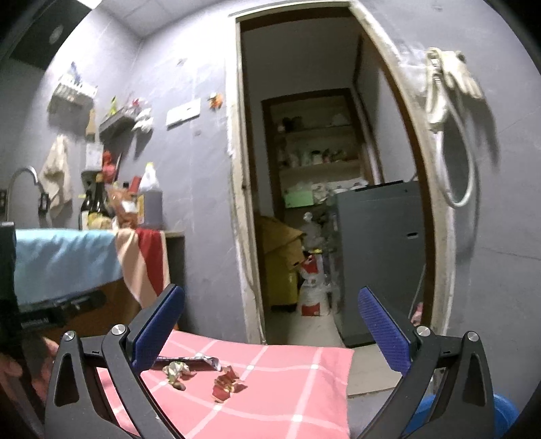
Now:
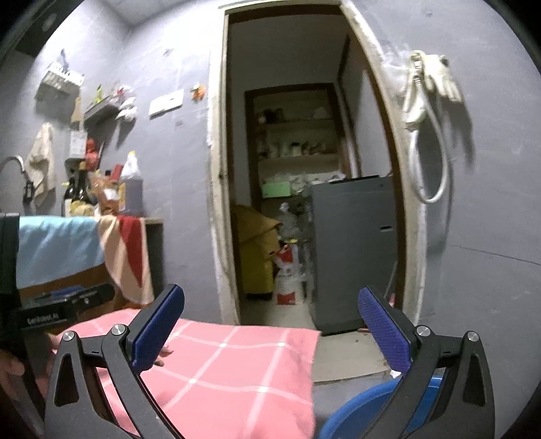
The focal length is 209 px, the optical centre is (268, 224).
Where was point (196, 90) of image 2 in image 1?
[214, 99]
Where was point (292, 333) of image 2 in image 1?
[326, 353]
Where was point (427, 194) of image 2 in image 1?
[455, 197]
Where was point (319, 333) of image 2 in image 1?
[352, 351]
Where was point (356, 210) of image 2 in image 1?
[382, 217]
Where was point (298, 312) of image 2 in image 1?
[324, 324]
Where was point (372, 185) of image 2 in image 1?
[396, 191]
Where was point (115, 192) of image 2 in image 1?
[134, 204]
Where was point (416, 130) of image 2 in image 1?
[440, 131]
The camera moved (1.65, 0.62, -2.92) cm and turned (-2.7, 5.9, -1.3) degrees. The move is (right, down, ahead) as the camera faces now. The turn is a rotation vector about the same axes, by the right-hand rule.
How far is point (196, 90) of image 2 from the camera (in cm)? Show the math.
In image 1: (214, 99)
Lens distortion: too large to triangulate
Estimated depth ~ 67.4 cm
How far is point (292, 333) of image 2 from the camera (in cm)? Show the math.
In image 1: (326, 353)
Lens distortion: too large to triangulate
Estimated depth ~ 32.7 cm
